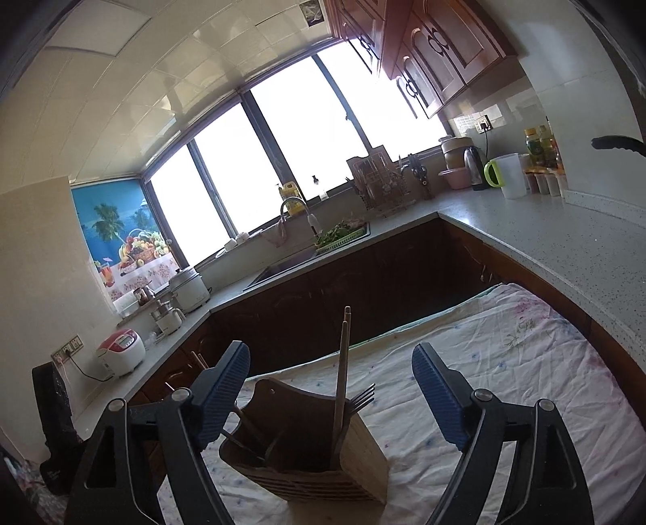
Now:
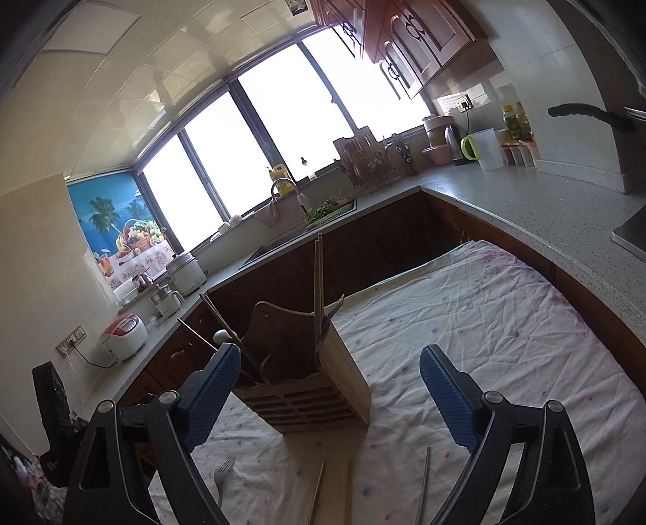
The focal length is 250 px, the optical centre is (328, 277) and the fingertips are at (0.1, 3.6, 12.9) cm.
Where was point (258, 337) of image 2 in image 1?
[263, 414]
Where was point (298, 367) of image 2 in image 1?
[311, 457]
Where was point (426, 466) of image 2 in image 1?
out of view
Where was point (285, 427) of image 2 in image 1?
[290, 498]
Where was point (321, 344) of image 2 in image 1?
[341, 442]
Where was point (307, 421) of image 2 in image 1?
[317, 498]
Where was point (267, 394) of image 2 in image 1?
[273, 477]
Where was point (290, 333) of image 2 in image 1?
[301, 415]
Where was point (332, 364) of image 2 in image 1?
[352, 459]
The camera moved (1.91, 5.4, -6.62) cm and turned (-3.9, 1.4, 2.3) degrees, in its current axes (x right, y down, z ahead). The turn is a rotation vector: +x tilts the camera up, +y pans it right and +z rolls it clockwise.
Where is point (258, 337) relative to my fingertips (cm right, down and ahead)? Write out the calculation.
Match in image 1: (263, 414)
Lens distortion: too large to triangulate
Estimated depth ~ 30.6 cm
Right of the camera ~ -9.0 cm
Down from the camera ~ 7.7 cm
Offset = (right, down, depth) - fingertips = (-9.0, 7.7, 30.6) - (0.1, 3.6, 12.9) = (-9.1, 4.1, 17.7) cm
Between the fingers? no
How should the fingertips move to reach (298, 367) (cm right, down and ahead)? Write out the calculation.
Match in image 1: (311, 457)
Lens distortion: too large to triangulate
Estimated depth ~ 29.3 cm
Right of the camera ~ -3.7 cm
Down from the camera ~ 11.1 cm
Offset = (right, down, depth) - fingertips = (-3.7, 11.1, 29.3) - (0.1, 3.6, 12.9) = (-3.8, 7.5, 16.4) cm
Between the fingers? no
